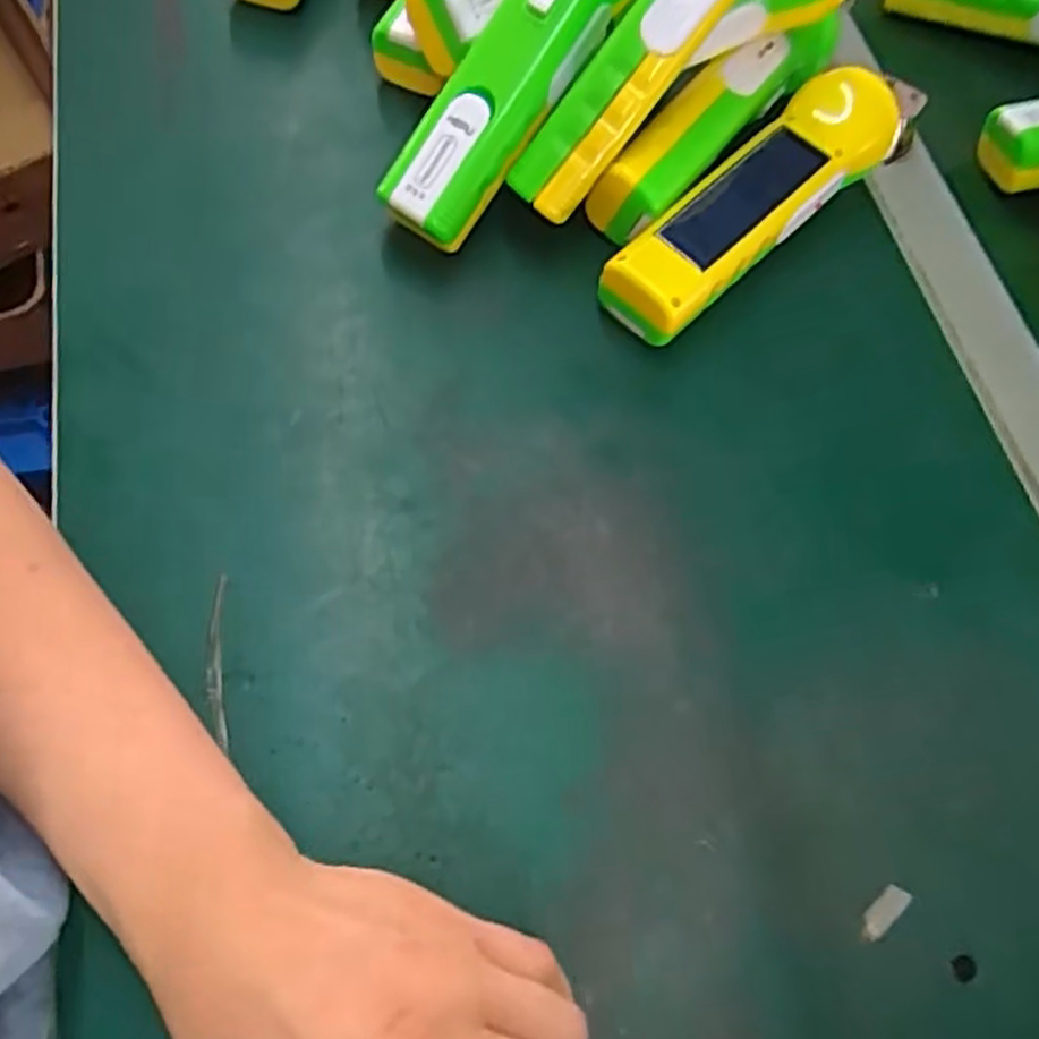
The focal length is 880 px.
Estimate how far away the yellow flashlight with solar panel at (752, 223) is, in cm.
40.9
